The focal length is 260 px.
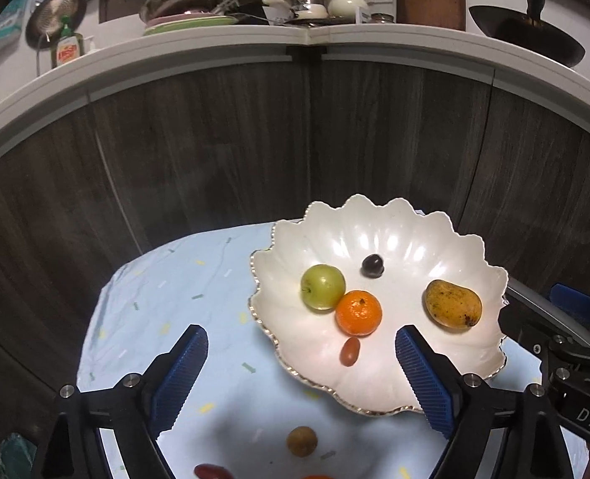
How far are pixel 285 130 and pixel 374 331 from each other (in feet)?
1.50

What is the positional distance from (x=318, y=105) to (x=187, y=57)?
31.1 cm

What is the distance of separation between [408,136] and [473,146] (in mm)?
124

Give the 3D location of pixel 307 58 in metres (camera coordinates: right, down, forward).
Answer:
(0.026, -0.405, 0.472)

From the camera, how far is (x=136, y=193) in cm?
37.0

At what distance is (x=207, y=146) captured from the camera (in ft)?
1.41

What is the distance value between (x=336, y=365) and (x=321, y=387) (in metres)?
0.07

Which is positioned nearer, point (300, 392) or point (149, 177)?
point (300, 392)

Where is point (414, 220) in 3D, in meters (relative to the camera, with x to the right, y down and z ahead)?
(0.166, -0.029, 0.330)

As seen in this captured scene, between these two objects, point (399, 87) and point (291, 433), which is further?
point (399, 87)

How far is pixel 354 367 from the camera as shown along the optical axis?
22.0 cm

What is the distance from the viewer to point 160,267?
1.139 ft

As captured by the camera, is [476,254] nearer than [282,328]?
No

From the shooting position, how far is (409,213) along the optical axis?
1.092 feet

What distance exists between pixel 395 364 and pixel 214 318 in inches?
8.08

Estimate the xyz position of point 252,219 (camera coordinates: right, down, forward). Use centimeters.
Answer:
(-9.8, -4.6, 58.9)

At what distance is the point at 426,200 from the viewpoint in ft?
1.46

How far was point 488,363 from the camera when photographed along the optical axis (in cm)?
15.8

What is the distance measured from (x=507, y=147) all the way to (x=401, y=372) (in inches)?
14.31

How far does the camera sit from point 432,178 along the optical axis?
1.361 ft

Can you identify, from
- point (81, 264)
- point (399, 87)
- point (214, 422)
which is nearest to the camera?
point (214, 422)

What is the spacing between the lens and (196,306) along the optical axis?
292mm

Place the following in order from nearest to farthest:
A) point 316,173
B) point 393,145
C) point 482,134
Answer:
1. point 482,134
2. point 393,145
3. point 316,173
